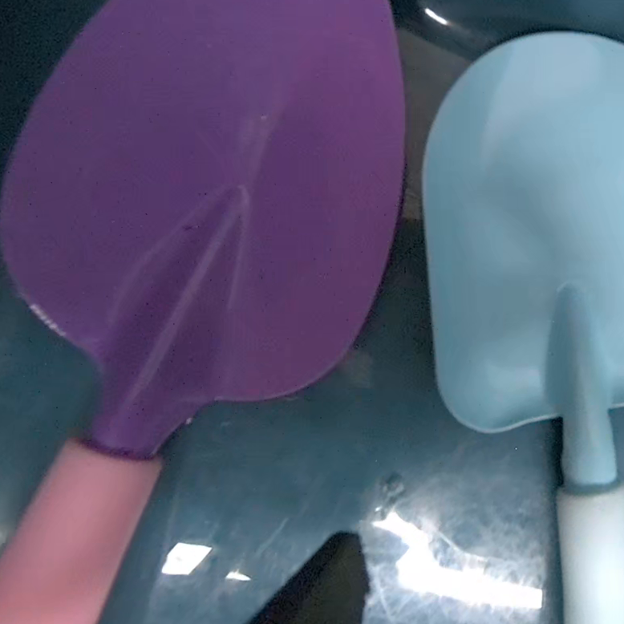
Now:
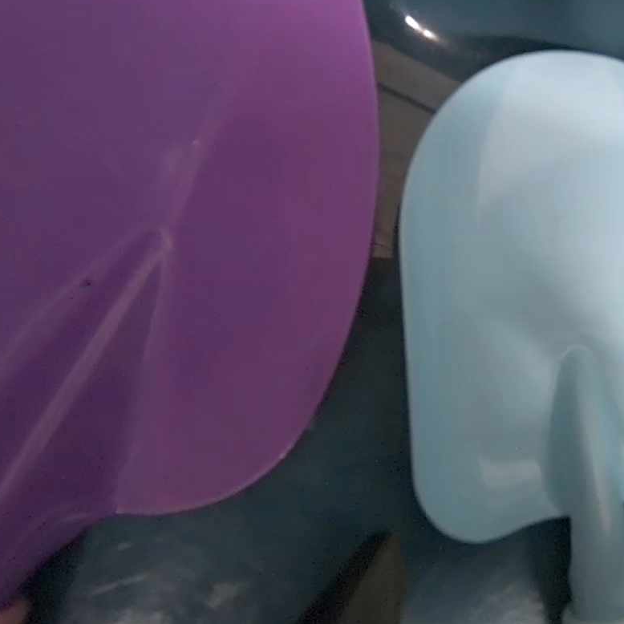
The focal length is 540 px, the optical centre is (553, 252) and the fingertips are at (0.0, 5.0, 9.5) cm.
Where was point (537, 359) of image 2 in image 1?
[536, 290]
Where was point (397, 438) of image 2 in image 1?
[426, 352]
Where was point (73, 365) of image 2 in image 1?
[185, 289]
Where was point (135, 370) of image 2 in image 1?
[227, 294]
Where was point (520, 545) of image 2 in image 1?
[525, 439]
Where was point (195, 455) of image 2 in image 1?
[274, 358]
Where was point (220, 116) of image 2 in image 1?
[282, 100]
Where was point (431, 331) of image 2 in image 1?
[449, 266]
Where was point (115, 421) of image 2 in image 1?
[215, 331]
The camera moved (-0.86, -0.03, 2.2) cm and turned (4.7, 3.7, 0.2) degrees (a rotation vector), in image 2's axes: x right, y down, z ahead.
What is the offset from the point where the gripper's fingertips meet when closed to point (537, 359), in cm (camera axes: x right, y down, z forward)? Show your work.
Match in image 1: (536, 290)
Lens distortion: small
With the camera's turn undone = (536, 290) rotated by (-4.7, -3.7, -0.2) degrees = (501, 335)
Shift in x = 501 - 537 = -36 px
Pixels from centre = 501 - 553 = -52 px
Depth = (focal length * move right - pixels from centre * move ahead) / shift = (540 * (-0.86) - (-52) * 2.2) / (-36) = (-464.4 - (-114.4)) / (-36) = -350 / (-36) = 9.7 cm
Right of the camera = (x - centre x) * depth / focal length = (537 - 553) * 9.7 / 540 = -0.3 cm
Down from the camera = (y - centre y) * depth / focal length = (359 - 252) * 9.7 / 540 = 1.9 cm
Offset = (right, down, depth) - fingertips = (-0.3, 1.9, 9.7) - (0.0, 5.0, 9.5) = (-0.3, -3.1, 0.2) cm
Between the fingers? no
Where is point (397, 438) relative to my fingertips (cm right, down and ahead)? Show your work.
Match in image 1: (426, 352)
Lens distortion: small, but non-square pixels can throw off triangulation
Depth ≈ 10.4 cm
Right of the camera ≈ -3.0 cm
Down from the camera ≈ 3.4 cm
Offset = (right, down, depth) - fingertips = (-3.0, 3.4, 10.4) - (0.0, 5.0, 9.5) = (-3.0, -1.6, 0.9) cm
Between the fingers? no
